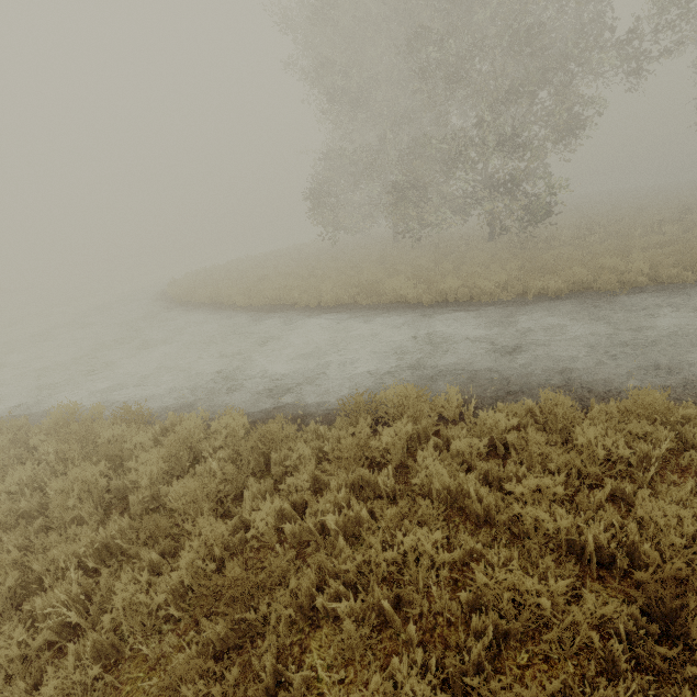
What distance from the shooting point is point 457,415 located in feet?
17.6

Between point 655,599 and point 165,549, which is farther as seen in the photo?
point 165,549

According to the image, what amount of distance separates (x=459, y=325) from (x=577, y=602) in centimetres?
735

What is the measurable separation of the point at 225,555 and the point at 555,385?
225 inches

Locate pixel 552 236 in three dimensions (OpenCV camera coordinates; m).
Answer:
(9.80, -5.39, 16.90)

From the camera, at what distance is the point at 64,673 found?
2620 millimetres

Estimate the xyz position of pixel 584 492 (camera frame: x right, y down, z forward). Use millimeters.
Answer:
(2463, 1500, 3671)

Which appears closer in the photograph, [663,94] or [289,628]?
[289,628]

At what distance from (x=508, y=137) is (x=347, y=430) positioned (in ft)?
42.6

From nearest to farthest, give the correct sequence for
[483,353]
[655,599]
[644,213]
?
[655,599], [483,353], [644,213]

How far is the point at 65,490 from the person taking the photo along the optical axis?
458cm

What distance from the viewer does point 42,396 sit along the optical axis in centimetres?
935

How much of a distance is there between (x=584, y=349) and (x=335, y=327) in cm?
660

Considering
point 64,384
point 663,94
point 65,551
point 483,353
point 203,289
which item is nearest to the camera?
point 65,551

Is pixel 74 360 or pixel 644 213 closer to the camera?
pixel 74 360

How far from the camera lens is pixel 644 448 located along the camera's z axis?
4103 millimetres

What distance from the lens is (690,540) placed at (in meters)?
3.14

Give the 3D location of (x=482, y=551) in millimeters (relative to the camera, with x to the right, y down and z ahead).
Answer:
(1278, 1938, 3356)

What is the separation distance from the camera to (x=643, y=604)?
2766mm

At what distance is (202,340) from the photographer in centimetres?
1201
